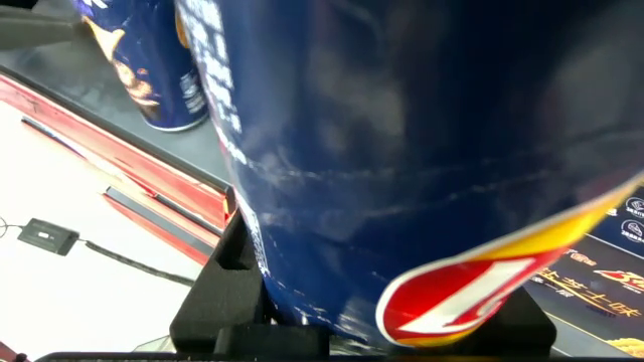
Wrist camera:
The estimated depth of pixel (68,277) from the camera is 115.5 cm.
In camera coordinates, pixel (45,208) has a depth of 122.4 cm.
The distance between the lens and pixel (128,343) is 109.9 cm.
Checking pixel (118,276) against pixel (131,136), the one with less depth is pixel (131,136).
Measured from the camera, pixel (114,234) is 120.7 cm away.
